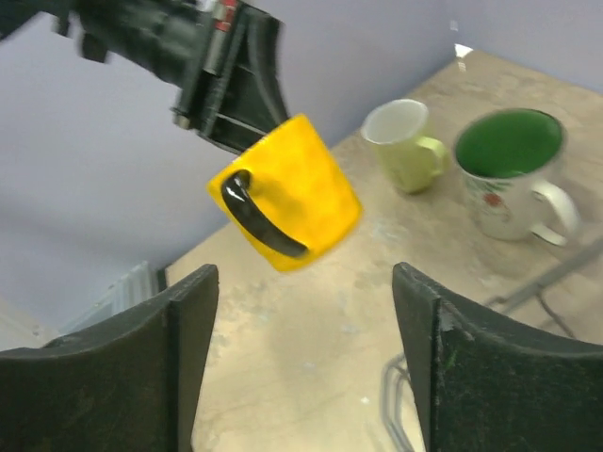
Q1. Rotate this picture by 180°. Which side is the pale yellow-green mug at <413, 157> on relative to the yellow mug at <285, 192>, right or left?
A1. Left.

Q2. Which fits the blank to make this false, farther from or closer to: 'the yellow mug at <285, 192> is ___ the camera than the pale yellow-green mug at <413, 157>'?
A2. Farther from.

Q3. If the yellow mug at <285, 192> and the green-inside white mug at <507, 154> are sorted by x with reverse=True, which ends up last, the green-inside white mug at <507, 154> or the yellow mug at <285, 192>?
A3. The yellow mug.

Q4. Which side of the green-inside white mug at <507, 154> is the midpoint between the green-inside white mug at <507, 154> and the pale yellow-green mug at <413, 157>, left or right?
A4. Left.

